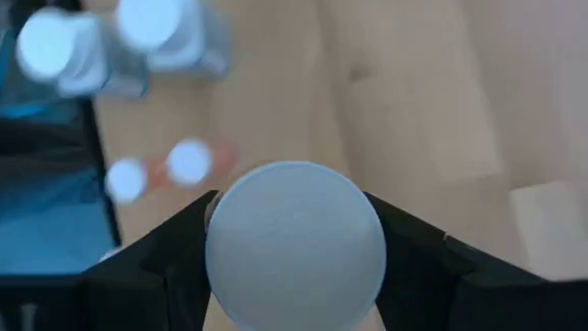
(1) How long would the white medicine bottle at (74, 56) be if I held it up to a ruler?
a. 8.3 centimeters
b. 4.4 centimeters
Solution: a
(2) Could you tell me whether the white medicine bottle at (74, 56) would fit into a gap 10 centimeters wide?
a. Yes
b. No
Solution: a
